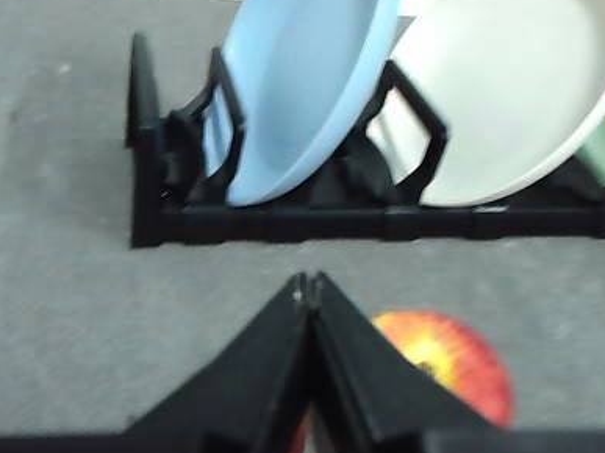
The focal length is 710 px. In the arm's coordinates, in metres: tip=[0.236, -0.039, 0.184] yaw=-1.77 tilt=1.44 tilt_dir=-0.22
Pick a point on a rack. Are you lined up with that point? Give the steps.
Rack: pixel (350, 199)
Where the gripper would land, going straight down: below the image
Offset right in the image ≈ 0.056 m
Offset up in the image ≈ 0.304 m
Image right, in the arm's axes = (cos(yaw), sin(yaw)) = (cos(-1.77), sin(-1.77)) = (-0.198, -0.980)
Image up, in the arm's axes = (-sin(yaw), cos(yaw)) = (0.980, -0.198)
Move = offset right × image right + offset up × image up = 0.056 × (-0.198, -0.980) + 0.304 × (0.980, -0.198) = (0.287, -0.115) m
New position = tip + move = (0.236, -0.039) + (0.287, -0.115) = (0.523, -0.154) m
Distance to move = √(0.287² + (-0.115)²) = 0.309 m
Lined up (within 0.02 m)? 0.309 ≥ 0.02, so no
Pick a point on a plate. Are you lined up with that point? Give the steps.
Plate: pixel (308, 41)
Where the gripper would land, going straight down: below the image
Offset right in the image ≈ 0.010 m
Offset up in the image ≈ 0.336 m
Image right, in the arm's axes = (cos(yaw), sin(yaw)) = (cos(-1.77), sin(-1.77)) = (-0.198, -0.980)
Image up, in the arm's axes = (-sin(yaw), cos(yaw)) = (0.980, -0.198)
Move = offset right × image right + offset up × image up = 0.010 × (-0.198, -0.980) + 0.336 × (0.980, -0.198) = (0.327, -0.076) m
New position = tip + move = (0.236, -0.039) + (0.327, -0.076) = (0.563, -0.115) m
Distance to move = √(0.327² + (-0.076)²) = 0.336 m
Lined up (within 0.02 m)? 0.336 ≥ 0.02, so no
